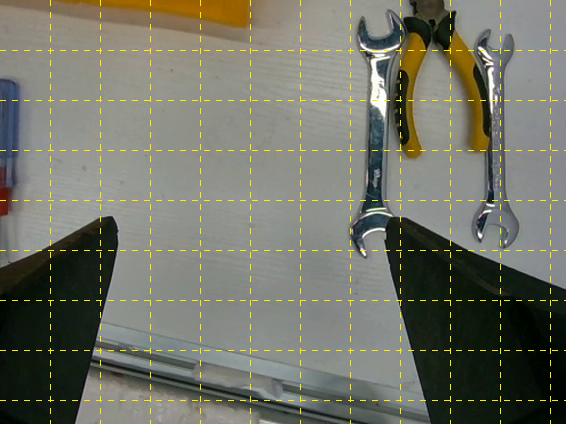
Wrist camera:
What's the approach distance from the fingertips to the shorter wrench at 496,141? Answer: approximately 130 mm
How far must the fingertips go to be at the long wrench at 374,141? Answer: approximately 191 mm
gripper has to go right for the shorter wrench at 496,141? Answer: yep
